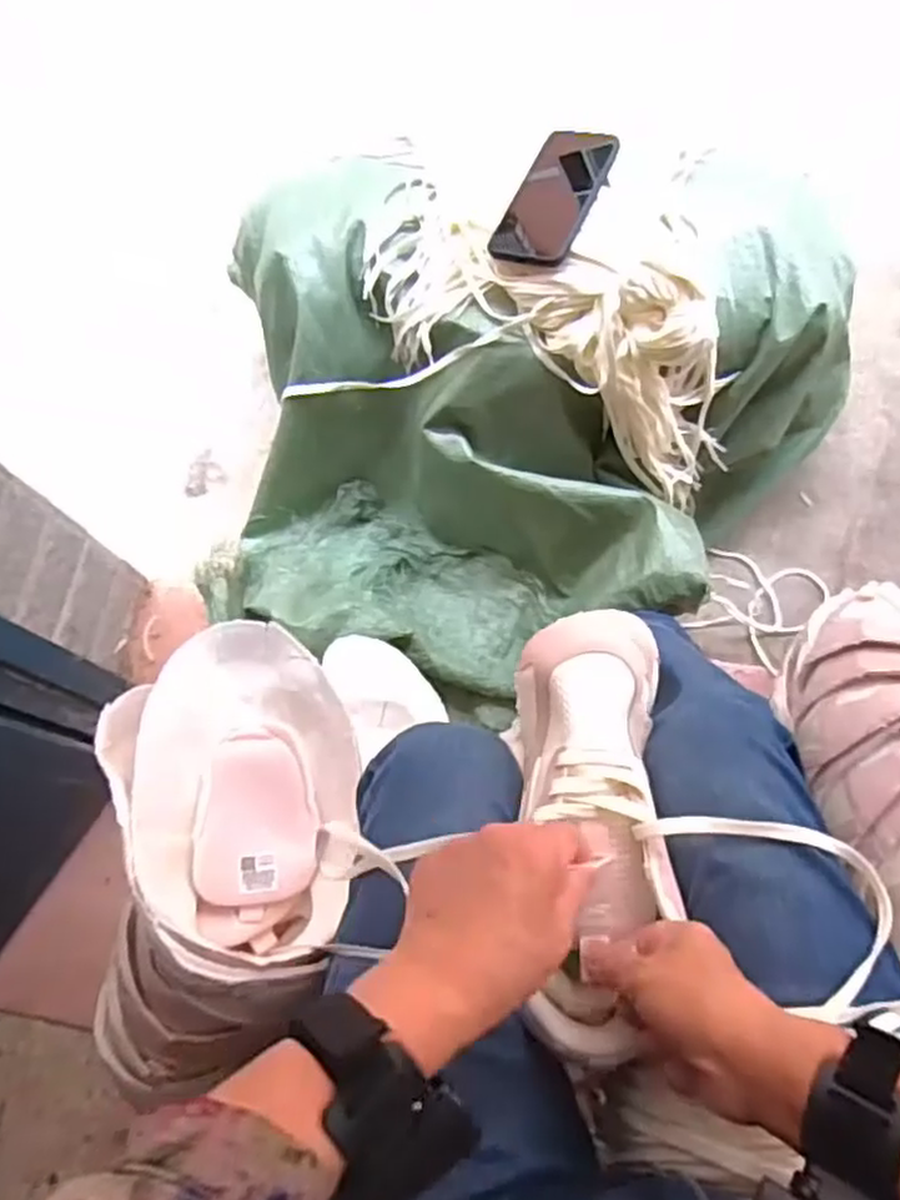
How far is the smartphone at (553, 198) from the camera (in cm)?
79.2
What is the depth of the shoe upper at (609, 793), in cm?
47.9
